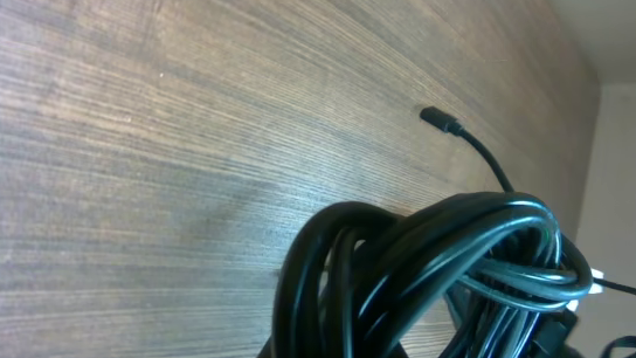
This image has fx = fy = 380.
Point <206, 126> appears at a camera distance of 9.9 in.
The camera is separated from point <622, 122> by 31.0 in.
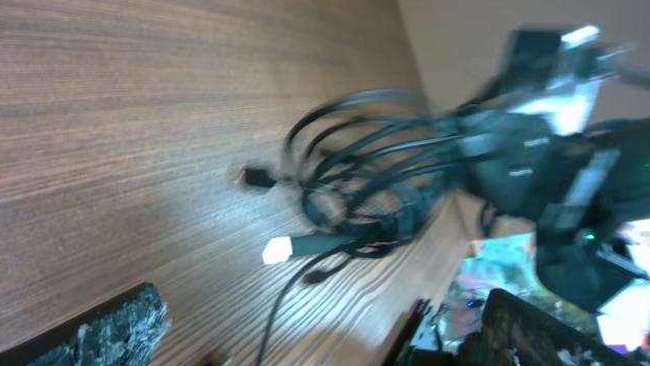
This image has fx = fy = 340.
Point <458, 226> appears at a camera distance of 34.6 in.
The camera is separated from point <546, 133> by 8.2 in.
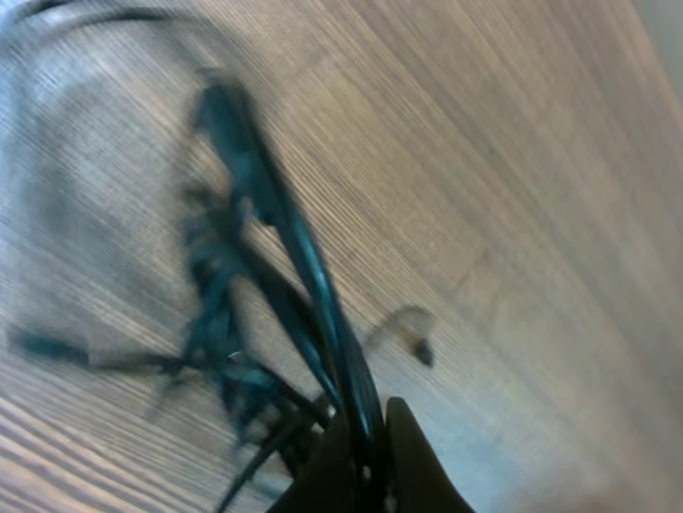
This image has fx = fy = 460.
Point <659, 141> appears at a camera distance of 16.3 in.
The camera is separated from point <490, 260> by 12.4 in.
